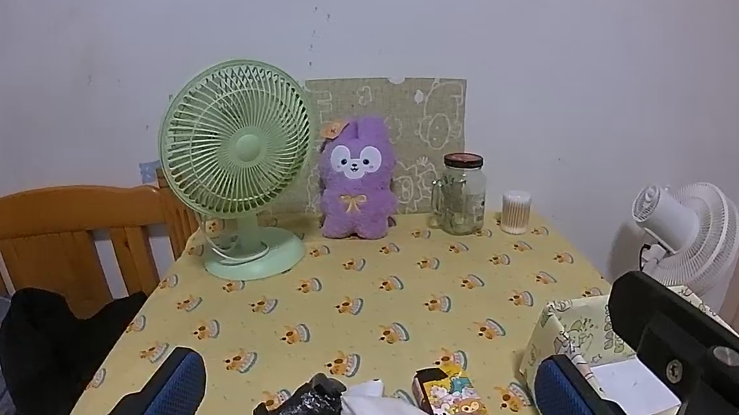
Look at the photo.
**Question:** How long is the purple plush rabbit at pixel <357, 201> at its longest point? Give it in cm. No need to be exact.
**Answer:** 22 cm.

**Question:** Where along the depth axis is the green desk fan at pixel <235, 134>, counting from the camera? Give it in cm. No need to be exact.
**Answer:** 47 cm.

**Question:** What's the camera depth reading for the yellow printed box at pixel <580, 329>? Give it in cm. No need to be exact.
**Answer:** 34 cm.

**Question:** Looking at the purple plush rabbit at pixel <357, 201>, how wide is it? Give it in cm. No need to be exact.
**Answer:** 13 cm.

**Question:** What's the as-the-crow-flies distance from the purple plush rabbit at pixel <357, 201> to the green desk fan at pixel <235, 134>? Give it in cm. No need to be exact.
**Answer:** 28 cm.

